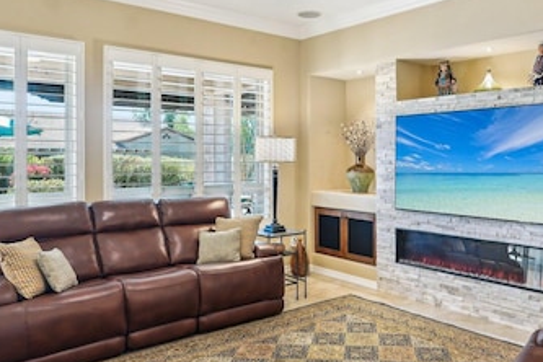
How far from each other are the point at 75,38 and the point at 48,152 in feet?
3.61

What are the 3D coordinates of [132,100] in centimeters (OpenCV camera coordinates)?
(-137, -83, 511)

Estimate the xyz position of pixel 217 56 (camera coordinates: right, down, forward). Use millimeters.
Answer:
(-591, -1431, 5638)

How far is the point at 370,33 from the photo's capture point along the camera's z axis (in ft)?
17.4

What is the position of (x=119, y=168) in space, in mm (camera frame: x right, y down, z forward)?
(-1473, -134, 5062)

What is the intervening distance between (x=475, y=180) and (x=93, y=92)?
3698 mm

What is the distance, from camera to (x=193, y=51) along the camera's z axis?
17.9 ft

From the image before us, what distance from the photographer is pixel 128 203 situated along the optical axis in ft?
15.0

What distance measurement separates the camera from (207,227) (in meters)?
4.80

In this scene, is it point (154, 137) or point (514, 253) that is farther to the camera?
point (154, 137)

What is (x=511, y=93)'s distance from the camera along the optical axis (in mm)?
4033

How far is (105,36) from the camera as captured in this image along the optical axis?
4.93m

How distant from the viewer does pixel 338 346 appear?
3.74 metres

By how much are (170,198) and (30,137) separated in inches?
56.2

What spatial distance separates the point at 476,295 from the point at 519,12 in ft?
8.33

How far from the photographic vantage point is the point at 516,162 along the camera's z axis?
397 centimetres

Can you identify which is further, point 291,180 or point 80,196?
point 291,180

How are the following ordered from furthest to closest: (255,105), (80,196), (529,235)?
(255,105) > (80,196) > (529,235)

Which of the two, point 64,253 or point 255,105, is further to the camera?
point 255,105

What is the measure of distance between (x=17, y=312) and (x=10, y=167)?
160 centimetres

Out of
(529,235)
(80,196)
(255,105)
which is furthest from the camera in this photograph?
(255,105)

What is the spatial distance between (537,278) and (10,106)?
4726mm

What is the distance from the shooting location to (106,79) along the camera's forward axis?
16.2 ft
